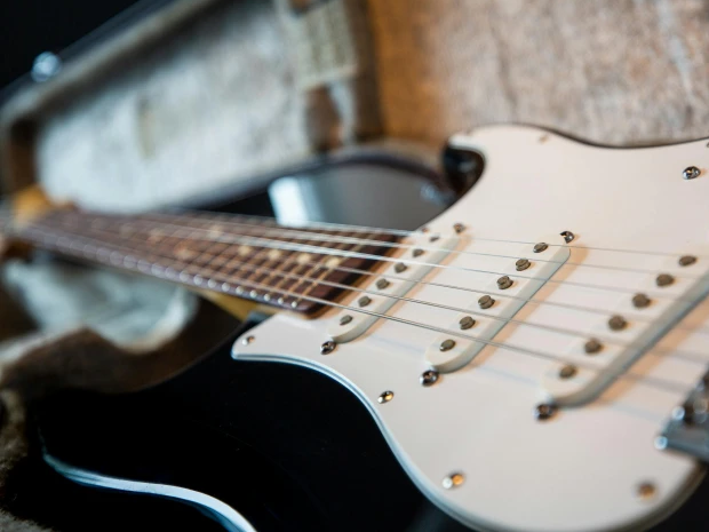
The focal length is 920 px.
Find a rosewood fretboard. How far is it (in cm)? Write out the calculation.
Position in the image: (217, 251)
Edge pixels: (18, 230), (372, 268)
Apparent size = √((372 - 18)² + (268 - 230)²) = 356 px
True size ≈ 24.2 cm
Depth = focal length · true size / apparent size = 920 · 24.2 / 356 = 62.5 cm
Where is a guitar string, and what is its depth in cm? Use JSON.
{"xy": [541, 279], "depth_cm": 40.1}
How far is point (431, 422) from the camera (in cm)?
36.7
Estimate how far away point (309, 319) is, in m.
0.479
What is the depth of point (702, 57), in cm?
53.6
